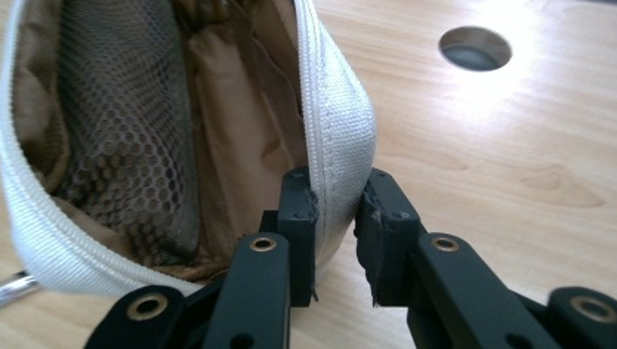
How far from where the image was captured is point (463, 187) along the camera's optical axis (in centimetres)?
17.7

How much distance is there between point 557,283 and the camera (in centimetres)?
14.8

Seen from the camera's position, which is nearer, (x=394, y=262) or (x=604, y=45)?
(x=394, y=262)

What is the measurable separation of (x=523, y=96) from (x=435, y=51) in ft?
0.22

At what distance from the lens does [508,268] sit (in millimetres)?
153

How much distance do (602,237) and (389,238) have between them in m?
0.15

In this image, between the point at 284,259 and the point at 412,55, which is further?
the point at 412,55

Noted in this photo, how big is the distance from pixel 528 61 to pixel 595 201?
0.11 meters

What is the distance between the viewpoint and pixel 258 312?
0.05 meters

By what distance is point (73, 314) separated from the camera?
6.16 inches

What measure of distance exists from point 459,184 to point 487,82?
0.285 ft

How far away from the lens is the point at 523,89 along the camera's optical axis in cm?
21.1

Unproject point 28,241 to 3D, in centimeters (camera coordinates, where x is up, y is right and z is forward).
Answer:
(-1.6, -6.6, 7.5)

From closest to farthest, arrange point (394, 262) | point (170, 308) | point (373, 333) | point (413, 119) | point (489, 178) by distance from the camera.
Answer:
point (170, 308) → point (394, 262) → point (373, 333) → point (489, 178) → point (413, 119)

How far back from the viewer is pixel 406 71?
227mm

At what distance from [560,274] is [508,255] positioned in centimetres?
2.3

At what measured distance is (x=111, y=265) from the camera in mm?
75

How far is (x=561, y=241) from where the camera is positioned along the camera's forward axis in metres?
0.16

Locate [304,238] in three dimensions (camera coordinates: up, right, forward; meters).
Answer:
(-0.015, -0.001, 0.075)

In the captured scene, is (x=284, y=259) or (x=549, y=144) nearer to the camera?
(x=284, y=259)

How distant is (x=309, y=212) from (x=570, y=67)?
0.24 m

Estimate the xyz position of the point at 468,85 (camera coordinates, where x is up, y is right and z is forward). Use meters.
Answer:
(0.061, 0.108, 0.217)

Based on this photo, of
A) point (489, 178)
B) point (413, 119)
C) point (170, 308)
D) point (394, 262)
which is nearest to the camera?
point (170, 308)
